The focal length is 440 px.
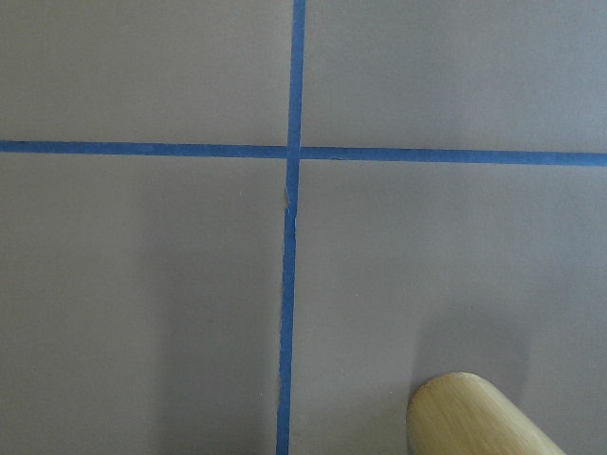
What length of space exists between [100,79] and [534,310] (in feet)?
1.307

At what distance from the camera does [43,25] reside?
0.366m

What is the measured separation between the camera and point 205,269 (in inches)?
14.07

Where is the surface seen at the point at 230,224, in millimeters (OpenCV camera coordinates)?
(-60, -2, 357)

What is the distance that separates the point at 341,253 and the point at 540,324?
165mm

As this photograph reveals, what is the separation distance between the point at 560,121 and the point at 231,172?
264mm

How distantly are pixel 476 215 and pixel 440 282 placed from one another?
6.1cm

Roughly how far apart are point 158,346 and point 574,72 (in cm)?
39.9

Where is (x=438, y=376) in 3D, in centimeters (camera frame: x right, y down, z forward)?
(10.6, 11.9, 34.7)

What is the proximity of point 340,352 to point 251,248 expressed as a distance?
110 millimetres

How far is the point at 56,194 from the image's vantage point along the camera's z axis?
0.364m

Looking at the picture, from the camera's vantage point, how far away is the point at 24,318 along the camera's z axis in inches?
14.33

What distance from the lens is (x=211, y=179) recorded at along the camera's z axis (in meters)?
0.358

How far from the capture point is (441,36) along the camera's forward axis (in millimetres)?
351

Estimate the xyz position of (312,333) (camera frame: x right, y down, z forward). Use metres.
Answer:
(0.006, 0.086, 0.353)

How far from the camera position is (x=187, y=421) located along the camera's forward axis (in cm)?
35.6

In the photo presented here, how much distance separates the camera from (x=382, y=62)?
0.353m

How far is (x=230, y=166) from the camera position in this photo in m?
0.357
